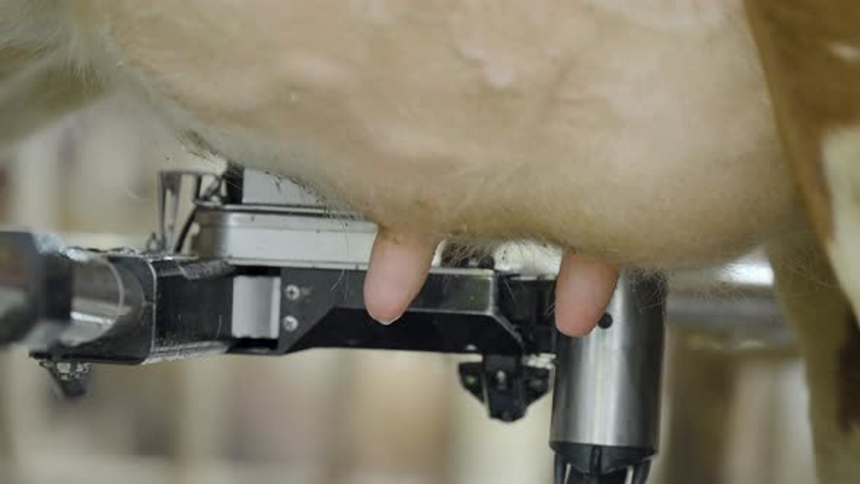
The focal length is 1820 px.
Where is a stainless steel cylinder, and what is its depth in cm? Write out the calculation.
Pixel: (614, 372)
Edge pixels: (589, 443), (646, 277)
Span in the image = sqrt((646 - 589)^2 + (443 - 277)^2) = 176 px
Real span ≈ 8.5 cm
Depth = focal length * real span / span in the image = 1820 * 8.5 / 176 = 87.9 cm
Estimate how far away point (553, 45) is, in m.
0.702
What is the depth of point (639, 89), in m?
0.705
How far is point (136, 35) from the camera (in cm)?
74.2
